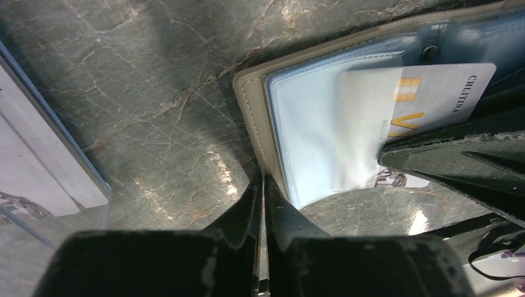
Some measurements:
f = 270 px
If the gripper is at the image centre, which way, left or right, must it move in the image to get away from the card seen at (446, 93)?
left
If something struck the card seen at (446, 93) on its right as seen in the photo, would the card seen at (446, 93) move toward the edge or the middle of the frame?
the middle
